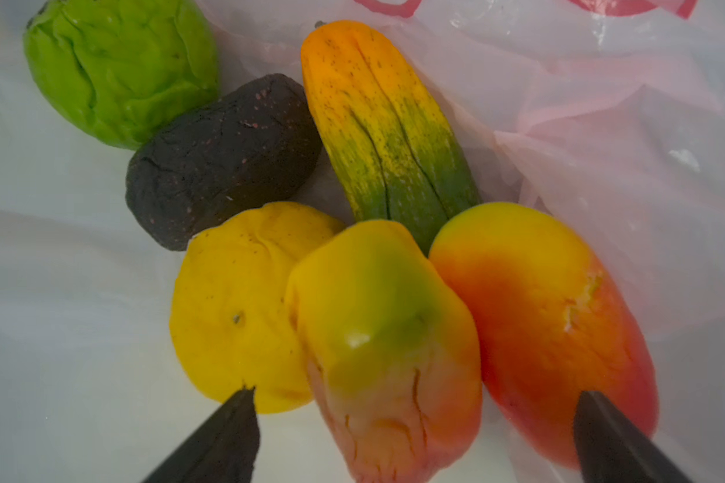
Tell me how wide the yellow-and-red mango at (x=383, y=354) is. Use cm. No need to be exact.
approximately 4 cm
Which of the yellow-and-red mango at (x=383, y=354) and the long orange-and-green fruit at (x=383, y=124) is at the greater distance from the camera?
the long orange-and-green fruit
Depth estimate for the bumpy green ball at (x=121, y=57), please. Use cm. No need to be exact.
approximately 15 cm
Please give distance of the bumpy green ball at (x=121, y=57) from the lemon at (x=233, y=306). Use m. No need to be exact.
approximately 0.10 m
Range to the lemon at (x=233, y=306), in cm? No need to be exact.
approximately 12 cm
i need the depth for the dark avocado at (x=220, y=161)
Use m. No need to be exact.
approximately 0.15 m
